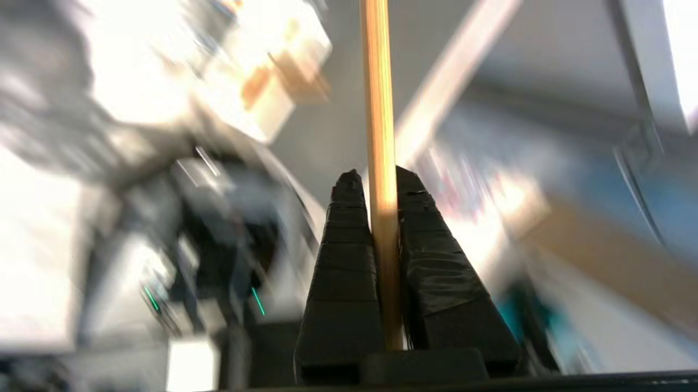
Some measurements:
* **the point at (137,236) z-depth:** 30 in
